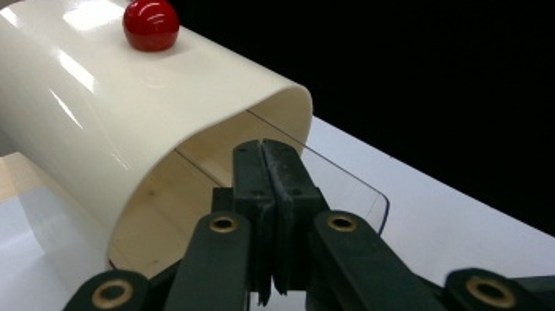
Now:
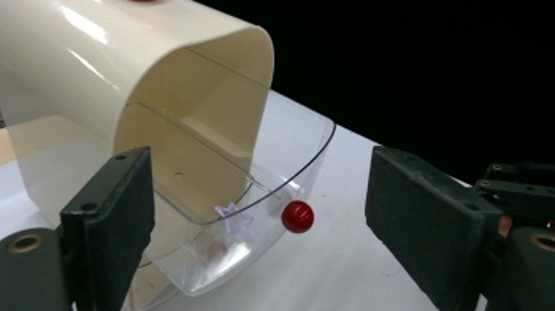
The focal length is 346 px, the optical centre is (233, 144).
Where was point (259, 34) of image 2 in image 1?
[299, 93]
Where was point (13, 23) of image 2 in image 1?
[4, 74]
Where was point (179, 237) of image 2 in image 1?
out of view
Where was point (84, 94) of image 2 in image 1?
[78, 182]
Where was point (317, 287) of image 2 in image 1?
out of view
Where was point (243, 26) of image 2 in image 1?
[278, 85]
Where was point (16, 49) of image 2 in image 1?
[7, 107]
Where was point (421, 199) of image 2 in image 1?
on the gripper
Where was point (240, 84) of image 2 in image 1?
[270, 135]
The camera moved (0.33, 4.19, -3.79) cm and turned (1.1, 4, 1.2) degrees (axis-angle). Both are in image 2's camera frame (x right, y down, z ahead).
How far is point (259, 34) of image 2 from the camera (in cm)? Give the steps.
In image 1: (299, 93)
Lens distortion: small
With the camera's turn undone = (299, 93) rotated by (-1.1, -4, -1.2) degrees = (273, 99)
Disparity in y = 99 − 34 = 65 px
Pixels from centre = 99 − 144 = -45 px
Depth = (focal length × move down − pixels from centre × move ahead) / disparity = (346 × 4.19 − (-45) × (-3.79)) / 65 = (1449.74 − 170.55) / 65 = 1279.19 / 65 = 19.7 cm
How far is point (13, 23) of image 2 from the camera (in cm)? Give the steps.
In image 1: (4, 74)
Lens distortion: small
With the camera's turn undone = (4, 74) rotated by (-1.1, -4, -1.2) degrees = (-33, 83)
Disparity in y = 83 − 23 = 60 px
Pixels from centre = 83 − 144 = -61 px
Depth = (focal length × move down − pixels from centre × move ahead) / disparity = (346 × 4.19 − (-61) × (-3.79)) / 60 = (1449.74 − 231.19) / 60 = 1218.55 / 60 = 20.3 cm
